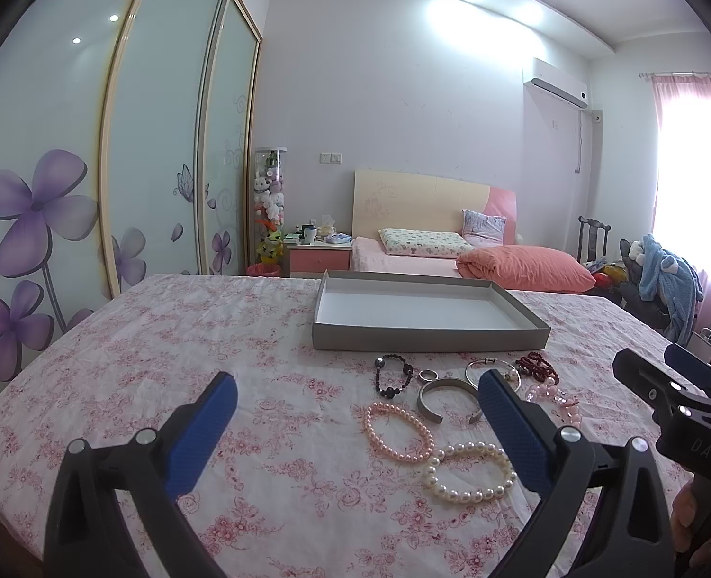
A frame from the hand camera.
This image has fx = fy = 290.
What distance separates the point at 565,194 from the camera? Report lengths in feet. Just the number.
=> 7.8
How far away does the point at 502,495 sit from the point where this was shot? Report lengths in feet. Just the number.
=> 0.5
Compute the depth of the point at 352,57 in camera coordinates. Report lengths in feet. Just the number.
=> 6.1
i need the depth for the point at 521,98
Report lengths in feet. Just the number.
=> 6.6
Which is closer: the point at 465,435, the point at 427,392?
=> point at 465,435
